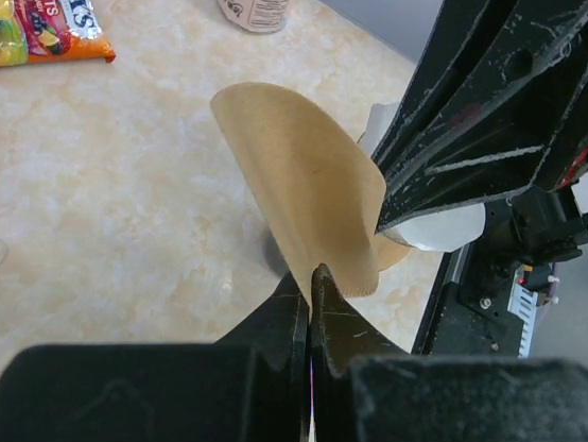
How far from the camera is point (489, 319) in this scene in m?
0.51

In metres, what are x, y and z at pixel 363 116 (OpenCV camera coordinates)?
(0.100, -0.149, 0.590)

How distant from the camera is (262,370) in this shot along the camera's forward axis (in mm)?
41

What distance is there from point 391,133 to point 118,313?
0.34 meters

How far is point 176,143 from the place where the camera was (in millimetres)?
483

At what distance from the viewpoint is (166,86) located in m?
0.51

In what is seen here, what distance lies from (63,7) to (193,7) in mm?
175

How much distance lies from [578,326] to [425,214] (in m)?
0.54

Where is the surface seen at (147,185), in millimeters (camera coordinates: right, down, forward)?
(-159, -39, 453)

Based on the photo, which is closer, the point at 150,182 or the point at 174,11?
the point at 150,182

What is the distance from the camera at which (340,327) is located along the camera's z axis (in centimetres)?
8.7

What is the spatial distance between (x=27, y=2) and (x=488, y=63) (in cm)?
49.7

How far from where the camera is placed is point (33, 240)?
39.8 cm

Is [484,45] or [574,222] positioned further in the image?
[574,222]

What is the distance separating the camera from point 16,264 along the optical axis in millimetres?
386

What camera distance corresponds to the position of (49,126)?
1.461ft

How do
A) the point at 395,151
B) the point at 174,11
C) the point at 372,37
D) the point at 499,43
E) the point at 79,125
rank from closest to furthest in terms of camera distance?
1. the point at 499,43
2. the point at 395,151
3. the point at 79,125
4. the point at 174,11
5. the point at 372,37

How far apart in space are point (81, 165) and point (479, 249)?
489mm

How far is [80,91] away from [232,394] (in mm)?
523

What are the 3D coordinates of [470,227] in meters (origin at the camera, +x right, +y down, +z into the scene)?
(0.121, 0.005, 0.280)

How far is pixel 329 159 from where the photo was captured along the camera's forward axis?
139mm

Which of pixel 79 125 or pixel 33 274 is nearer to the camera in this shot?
pixel 33 274

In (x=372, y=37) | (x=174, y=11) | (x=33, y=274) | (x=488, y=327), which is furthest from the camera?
(x=372, y=37)
